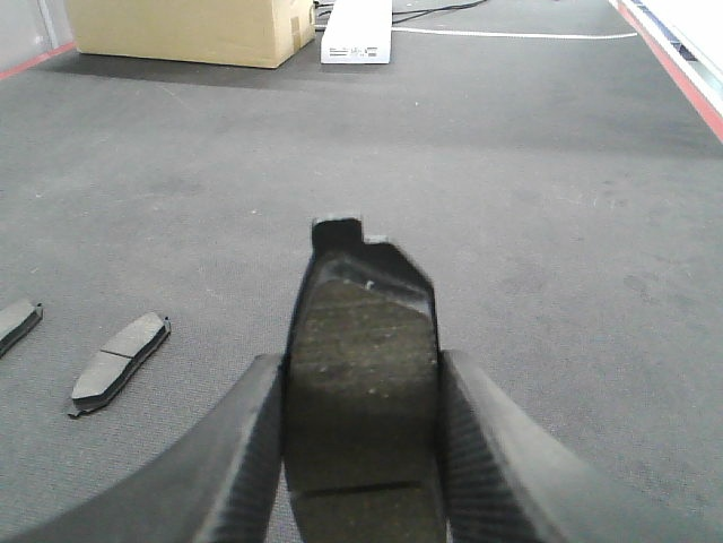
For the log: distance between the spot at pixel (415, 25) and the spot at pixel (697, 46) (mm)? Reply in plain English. The segment joining the spot at pixel (415, 25) and the spot at pixel (697, 46) has a length of 629 millimeters.
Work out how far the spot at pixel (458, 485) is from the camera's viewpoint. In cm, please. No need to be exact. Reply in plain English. Measured from the camera, the spot at pixel (458, 485) is 10 centimeters away.
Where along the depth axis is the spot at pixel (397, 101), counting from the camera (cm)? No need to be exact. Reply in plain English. The depth of the spot at pixel (397, 101) is 97 centimeters.
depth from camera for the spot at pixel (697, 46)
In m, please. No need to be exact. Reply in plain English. In this image, the depth of the spot at pixel (697, 46) is roughly 1.10 meters.
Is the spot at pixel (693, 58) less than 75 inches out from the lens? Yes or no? Yes
